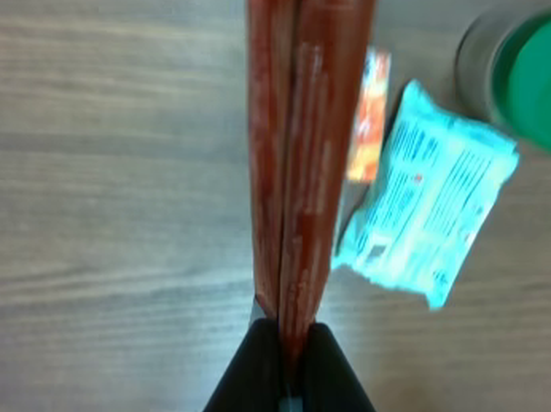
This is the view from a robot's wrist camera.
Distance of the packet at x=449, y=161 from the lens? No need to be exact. 30 centimetres or so.
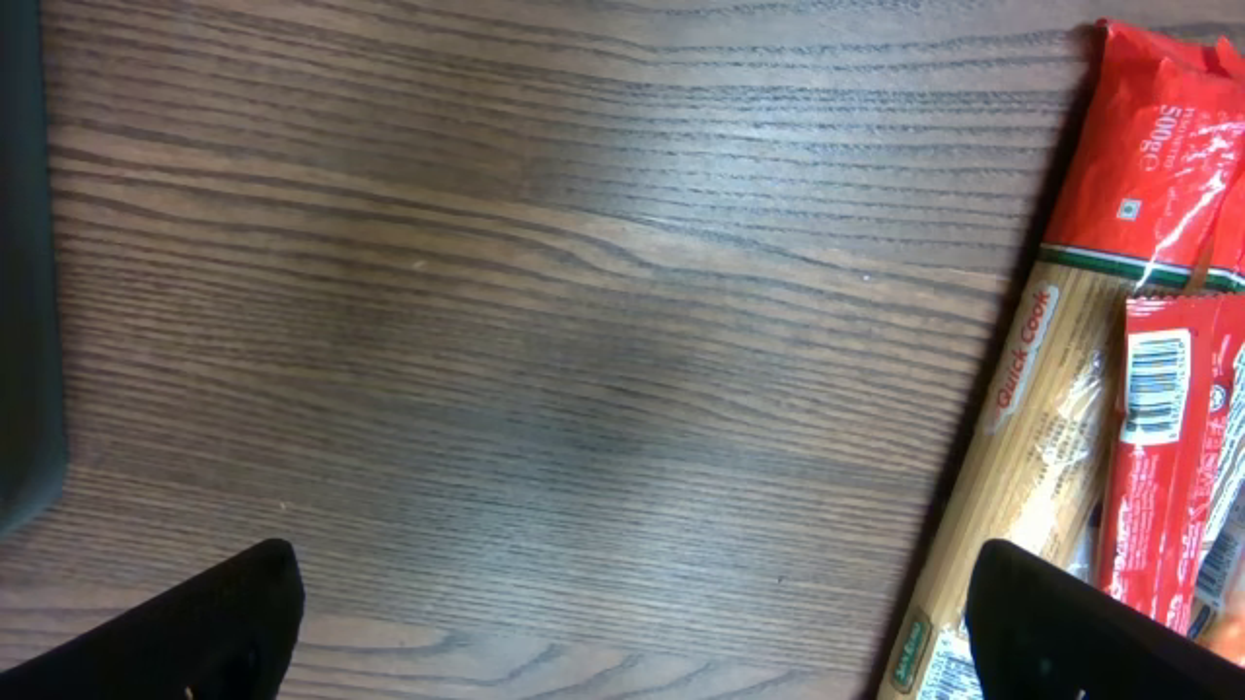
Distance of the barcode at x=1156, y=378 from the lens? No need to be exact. 17 centimetres or so.
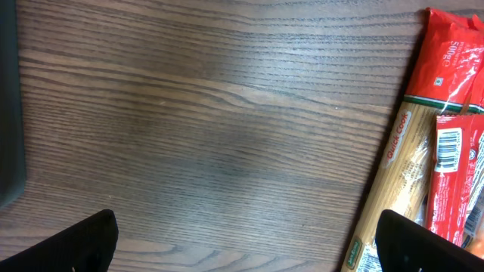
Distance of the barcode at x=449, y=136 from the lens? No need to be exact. 17 centimetres or so.
